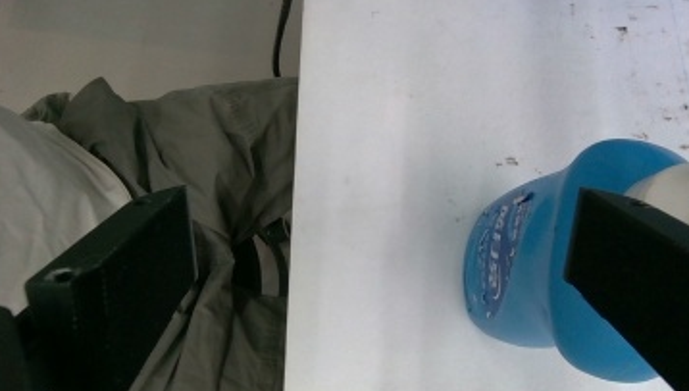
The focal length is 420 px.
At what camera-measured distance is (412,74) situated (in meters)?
0.333

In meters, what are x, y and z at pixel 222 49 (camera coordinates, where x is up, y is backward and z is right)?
(0.392, -1.100, -0.327)

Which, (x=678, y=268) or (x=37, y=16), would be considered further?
(x=37, y=16)

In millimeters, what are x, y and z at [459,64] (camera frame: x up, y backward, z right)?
(105, -332, 92)

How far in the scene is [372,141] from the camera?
0.324m

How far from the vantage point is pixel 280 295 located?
0.481 m

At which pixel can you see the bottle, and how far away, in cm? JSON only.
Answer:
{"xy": [532, 260], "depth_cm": 17.2}

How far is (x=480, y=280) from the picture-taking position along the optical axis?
25.3 cm

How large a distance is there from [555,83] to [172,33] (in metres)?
1.083

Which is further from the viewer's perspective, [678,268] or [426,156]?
[426,156]

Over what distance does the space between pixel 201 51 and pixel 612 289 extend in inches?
46.56

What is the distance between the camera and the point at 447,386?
0.283 metres

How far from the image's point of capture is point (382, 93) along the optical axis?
1.087 feet

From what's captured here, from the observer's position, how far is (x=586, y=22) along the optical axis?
1.090ft

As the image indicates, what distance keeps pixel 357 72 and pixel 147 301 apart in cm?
29.2

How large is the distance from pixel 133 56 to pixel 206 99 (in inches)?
32.86

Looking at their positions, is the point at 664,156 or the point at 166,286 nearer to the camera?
the point at 166,286

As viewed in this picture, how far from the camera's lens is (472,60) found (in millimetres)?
332
